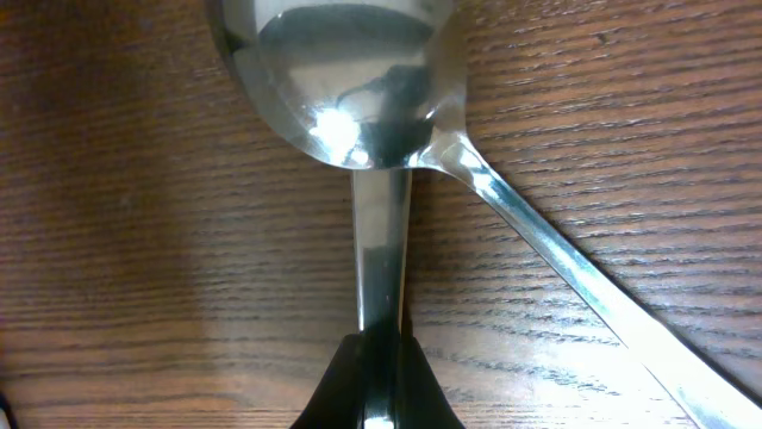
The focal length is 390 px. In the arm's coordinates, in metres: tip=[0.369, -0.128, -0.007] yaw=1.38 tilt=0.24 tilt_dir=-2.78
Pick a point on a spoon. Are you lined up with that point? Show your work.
Spoon: at (331, 58)
Going straight down, the gripper lands at: (377, 352)
Offset right in the picture ≈ -0.009 m
Offset up in the picture ≈ 0.069 m
Picture right, in the arm's axes = (cos(yaw), sin(yaw)) = (cos(1.38), sin(1.38)) = (0.190, 0.982)
Picture up, in the arm's axes = (-sin(yaw), cos(yaw)) = (-0.982, 0.190)
Move = offset right · picture right + offset up · picture up = -0.009 · (0.190, 0.982) + 0.069 · (-0.982, 0.190) = (-0.069, 0.004) m
Goal = tip + move = (0.369, -0.128) + (-0.069, 0.004) = (0.300, -0.124) m
Length of the move = √((-0.069)² + 0.004²) = 0.069 m
Lined up (within 0.02 m)? 0.069 ≥ 0.02, so no
